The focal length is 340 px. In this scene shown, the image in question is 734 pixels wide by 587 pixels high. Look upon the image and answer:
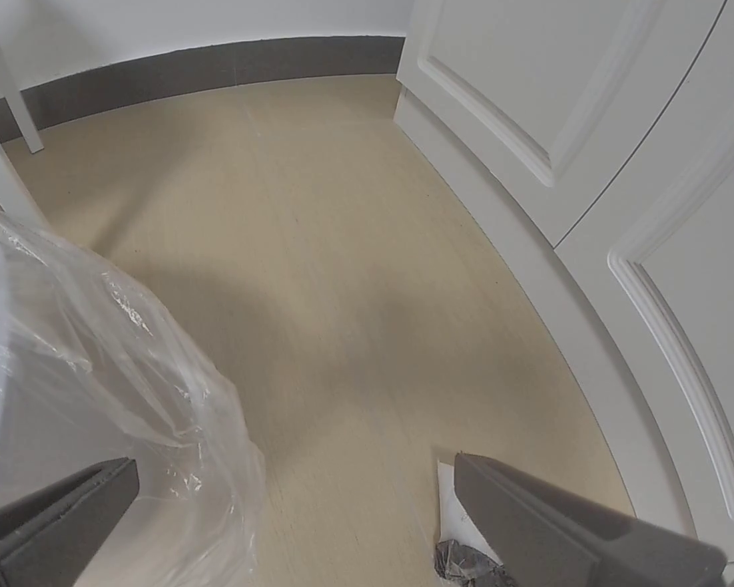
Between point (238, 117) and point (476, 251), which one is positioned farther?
point (238, 117)

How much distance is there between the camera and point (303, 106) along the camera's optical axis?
2.000 feet

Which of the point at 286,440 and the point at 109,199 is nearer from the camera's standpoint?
the point at 286,440

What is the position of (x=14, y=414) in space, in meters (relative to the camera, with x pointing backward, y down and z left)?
(-0.073, 0.042, 0.114)

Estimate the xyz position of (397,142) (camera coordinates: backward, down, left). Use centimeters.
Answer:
(-59.6, -26.7, -6.2)

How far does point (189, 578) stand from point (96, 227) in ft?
1.43

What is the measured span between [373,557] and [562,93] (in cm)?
47.8

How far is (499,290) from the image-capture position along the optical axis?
460 millimetres

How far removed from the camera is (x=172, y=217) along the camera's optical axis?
40.7 cm

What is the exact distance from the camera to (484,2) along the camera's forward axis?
0.34m

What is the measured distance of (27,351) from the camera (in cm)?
8.3

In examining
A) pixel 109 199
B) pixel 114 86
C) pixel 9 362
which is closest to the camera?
pixel 9 362

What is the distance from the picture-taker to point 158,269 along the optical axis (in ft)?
1.19

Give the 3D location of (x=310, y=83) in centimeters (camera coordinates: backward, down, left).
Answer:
(-66.7, -45.3, 10.5)

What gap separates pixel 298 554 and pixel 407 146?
610 millimetres

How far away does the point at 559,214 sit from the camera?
36.8cm

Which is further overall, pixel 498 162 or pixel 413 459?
pixel 498 162

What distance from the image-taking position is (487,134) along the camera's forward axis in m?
0.43

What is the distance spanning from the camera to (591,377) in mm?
388

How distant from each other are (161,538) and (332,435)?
0.606 ft

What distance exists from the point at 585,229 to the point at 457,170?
238 mm

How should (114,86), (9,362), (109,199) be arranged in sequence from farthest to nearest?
(114,86) → (109,199) → (9,362)

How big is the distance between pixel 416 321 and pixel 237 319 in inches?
8.01
